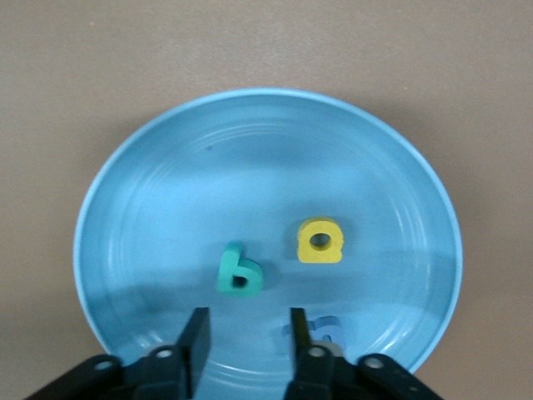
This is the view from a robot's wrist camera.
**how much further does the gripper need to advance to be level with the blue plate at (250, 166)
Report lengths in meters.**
roughly 0.011 meters

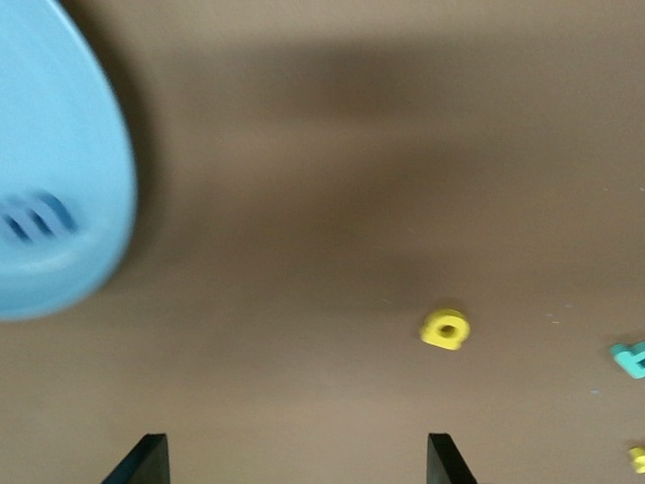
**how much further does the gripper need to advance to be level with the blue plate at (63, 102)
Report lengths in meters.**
roughly 0.048 meters

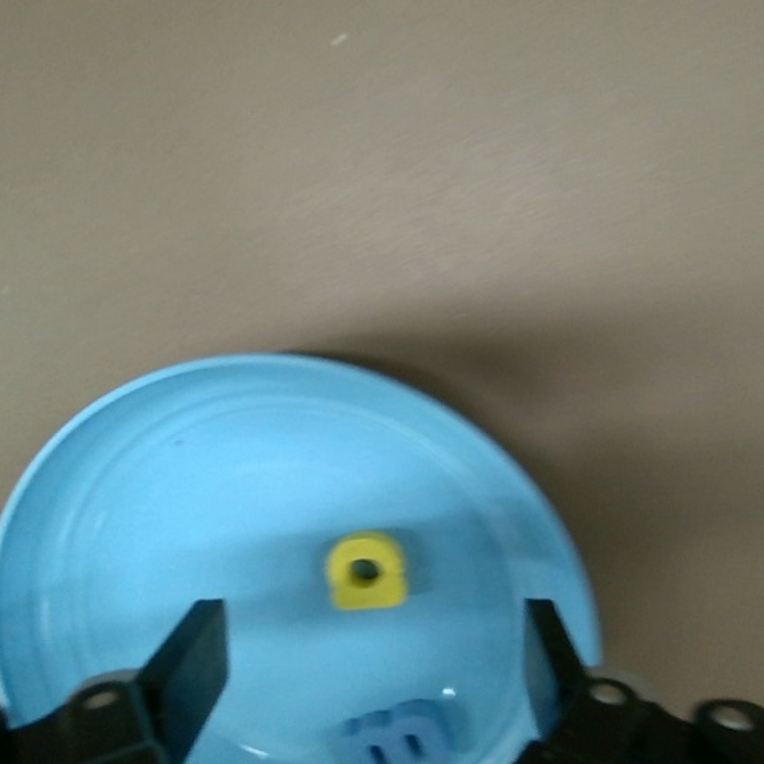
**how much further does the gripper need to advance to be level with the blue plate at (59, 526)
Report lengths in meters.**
roughly 0.043 meters

